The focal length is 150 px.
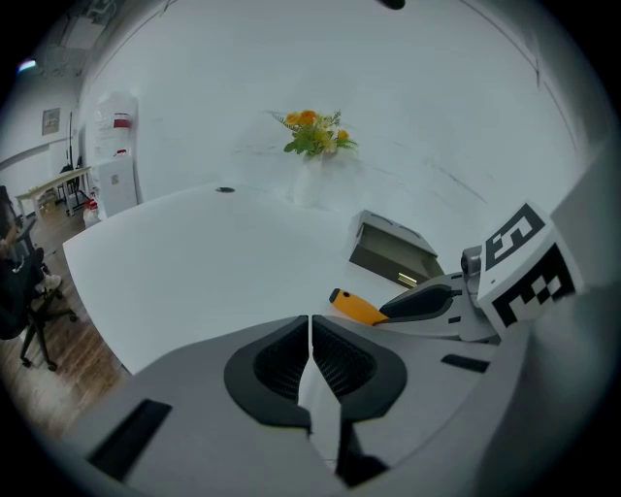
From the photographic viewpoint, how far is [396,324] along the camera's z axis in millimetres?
127

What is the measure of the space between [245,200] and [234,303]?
0.363 meters

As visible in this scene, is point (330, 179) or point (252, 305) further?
point (330, 179)

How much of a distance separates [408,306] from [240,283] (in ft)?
0.694

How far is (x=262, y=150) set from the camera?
0.483 meters

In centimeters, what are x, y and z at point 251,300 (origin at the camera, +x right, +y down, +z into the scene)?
(-6.9, 6.2, 15.9)

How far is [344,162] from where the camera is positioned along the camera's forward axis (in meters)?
0.465

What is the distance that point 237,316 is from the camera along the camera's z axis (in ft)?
0.448

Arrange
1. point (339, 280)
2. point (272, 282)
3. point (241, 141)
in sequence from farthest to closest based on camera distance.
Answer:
point (241, 141) > point (339, 280) > point (272, 282)

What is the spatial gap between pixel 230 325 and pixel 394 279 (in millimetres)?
277

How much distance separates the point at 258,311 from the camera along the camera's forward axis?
0.151 m

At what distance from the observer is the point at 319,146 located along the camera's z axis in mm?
369

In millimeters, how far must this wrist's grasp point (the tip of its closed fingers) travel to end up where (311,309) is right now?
67

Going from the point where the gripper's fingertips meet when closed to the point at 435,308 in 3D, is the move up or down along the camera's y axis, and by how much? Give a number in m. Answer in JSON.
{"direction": "down", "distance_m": 0.019}

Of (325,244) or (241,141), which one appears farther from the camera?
(241,141)

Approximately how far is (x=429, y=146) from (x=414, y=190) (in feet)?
0.579

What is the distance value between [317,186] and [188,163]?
2.123ft

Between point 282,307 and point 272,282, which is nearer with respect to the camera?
point 282,307

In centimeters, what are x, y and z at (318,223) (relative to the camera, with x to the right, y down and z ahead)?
(2.2, -6.7, 40.9)

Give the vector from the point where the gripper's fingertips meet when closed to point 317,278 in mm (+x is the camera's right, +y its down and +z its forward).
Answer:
(2, -6, 112)

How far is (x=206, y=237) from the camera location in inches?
8.96

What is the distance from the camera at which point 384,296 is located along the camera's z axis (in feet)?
0.730

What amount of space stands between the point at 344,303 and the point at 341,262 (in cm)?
11.8

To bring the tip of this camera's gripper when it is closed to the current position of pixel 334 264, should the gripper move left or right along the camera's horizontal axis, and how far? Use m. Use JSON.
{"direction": "right", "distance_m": 0.034}

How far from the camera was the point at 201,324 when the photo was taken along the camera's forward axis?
11.5 centimetres

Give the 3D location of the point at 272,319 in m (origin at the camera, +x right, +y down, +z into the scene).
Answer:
(-0.042, 0.079, 0.147)

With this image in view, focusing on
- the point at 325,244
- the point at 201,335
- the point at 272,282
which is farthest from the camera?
the point at 325,244
